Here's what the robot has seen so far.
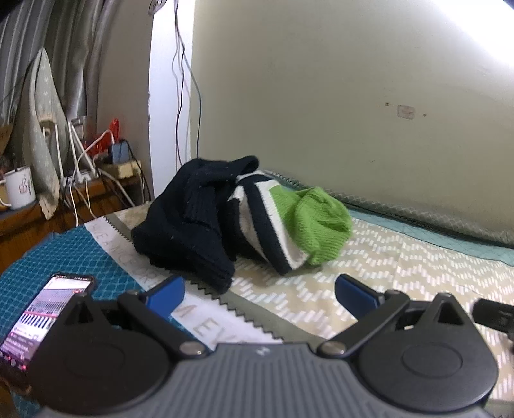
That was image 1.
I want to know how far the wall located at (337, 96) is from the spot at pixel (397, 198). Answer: Roughly 26.3 centimeters
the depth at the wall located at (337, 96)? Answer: Roughly 46.5 centimeters
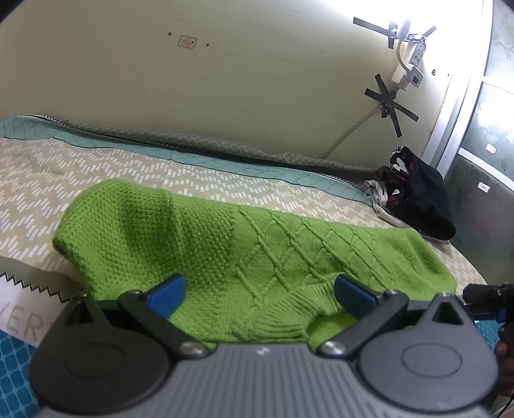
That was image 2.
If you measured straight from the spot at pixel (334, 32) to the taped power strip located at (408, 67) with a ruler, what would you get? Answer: Roughly 20.8 centimeters
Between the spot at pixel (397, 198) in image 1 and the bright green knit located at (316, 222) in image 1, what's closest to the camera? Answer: The bright green knit located at (316, 222) in image 1
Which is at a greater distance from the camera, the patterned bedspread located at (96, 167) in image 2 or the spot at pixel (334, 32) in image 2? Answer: The spot at pixel (334, 32) in image 2
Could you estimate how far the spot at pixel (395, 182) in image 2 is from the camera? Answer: Roughly 47.7 centimeters
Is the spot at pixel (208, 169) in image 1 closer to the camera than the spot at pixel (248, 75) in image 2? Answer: Yep
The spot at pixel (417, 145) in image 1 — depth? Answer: Roughly 40.0 centimeters
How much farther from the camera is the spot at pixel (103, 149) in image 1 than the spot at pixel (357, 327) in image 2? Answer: 51.0 centimeters
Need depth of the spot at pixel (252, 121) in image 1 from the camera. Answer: Roughly 62.2 centimeters
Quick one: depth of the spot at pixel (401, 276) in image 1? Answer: Roughly 23.7 centimeters
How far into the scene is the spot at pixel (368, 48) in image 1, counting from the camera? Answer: Roughly 37.0 centimeters
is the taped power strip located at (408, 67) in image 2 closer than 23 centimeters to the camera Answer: Nope
